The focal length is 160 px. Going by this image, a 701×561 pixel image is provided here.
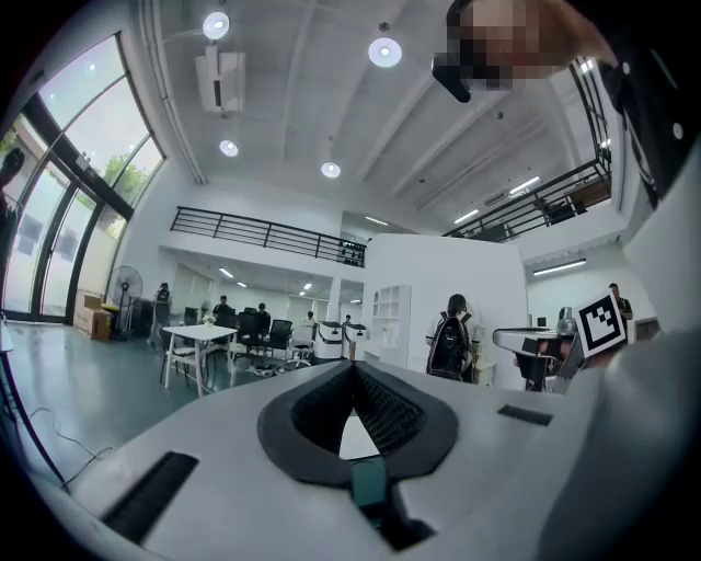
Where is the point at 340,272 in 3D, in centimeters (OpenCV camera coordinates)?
(-34.9, -18.4, 477.1)

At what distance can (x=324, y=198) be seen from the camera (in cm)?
524.4

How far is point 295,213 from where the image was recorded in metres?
4.786

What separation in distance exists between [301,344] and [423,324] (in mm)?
2536

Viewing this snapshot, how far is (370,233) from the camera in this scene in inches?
290.22

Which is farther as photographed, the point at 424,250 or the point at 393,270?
the point at 393,270

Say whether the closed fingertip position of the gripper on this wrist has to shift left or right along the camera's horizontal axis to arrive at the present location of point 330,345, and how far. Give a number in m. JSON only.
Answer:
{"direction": "left", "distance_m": 0.497}

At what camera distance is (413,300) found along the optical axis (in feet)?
9.535

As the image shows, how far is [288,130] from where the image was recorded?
11.928 ft

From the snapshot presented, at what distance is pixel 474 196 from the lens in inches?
206.79

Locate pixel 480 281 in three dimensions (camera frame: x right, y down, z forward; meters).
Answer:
(1.645, 0.032, 1.811)

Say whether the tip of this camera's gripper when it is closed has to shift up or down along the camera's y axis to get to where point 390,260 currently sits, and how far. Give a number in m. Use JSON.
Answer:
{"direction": "up", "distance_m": 0.492}

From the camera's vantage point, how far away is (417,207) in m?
6.580

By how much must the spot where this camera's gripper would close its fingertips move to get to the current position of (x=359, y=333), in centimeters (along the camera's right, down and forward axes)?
(17.6, 126.6, 371.9)

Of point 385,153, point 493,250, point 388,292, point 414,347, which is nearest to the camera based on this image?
point 493,250

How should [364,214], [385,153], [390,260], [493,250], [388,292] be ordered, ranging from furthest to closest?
[364,214]
[385,153]
[390,260]
[388,292]
[493,250]

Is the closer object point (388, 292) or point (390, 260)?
point (388, 292)

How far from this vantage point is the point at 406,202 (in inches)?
252.31

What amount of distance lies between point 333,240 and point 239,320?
3449mm

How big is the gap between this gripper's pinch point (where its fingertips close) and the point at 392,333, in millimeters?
3157

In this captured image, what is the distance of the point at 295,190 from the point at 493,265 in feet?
18.263

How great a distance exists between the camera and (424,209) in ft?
21.316

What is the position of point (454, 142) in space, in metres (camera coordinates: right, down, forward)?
(3.041, -4.058, 3.629)

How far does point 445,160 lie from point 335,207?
4.012 meters

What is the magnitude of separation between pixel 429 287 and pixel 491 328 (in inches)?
46.16

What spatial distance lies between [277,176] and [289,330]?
482.5 centimetres

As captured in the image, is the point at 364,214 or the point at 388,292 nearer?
the point at 388,292
